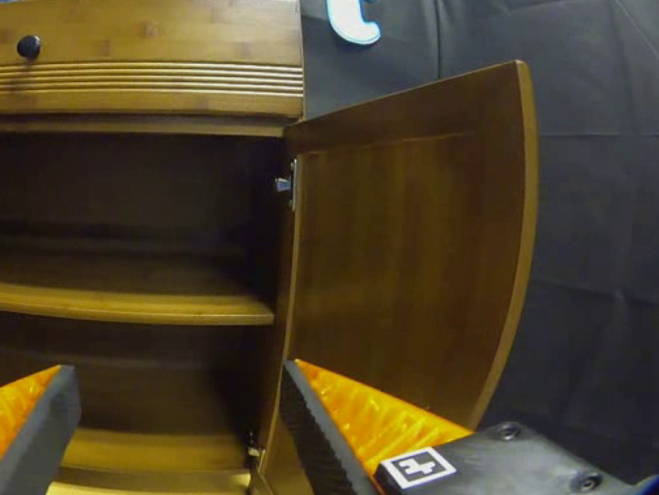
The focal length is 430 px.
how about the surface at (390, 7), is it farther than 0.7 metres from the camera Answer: yes
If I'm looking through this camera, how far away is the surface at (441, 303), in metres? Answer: Maybe 0.232 metres.
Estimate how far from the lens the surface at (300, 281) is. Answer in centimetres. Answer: 41.7 centimetres or so.
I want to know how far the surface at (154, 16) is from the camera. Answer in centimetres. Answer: Around 32.9 centimetres.
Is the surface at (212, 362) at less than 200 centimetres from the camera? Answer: yes
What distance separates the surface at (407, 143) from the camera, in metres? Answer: Estimated at 0.251 metres.
